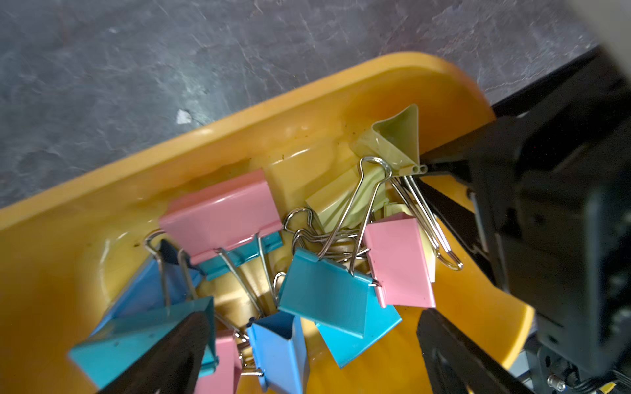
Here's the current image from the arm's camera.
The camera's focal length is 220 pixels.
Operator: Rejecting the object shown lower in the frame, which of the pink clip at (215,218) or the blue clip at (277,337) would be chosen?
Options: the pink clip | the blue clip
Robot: the pink clip
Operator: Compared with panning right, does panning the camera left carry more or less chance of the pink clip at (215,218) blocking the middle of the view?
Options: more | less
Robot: more
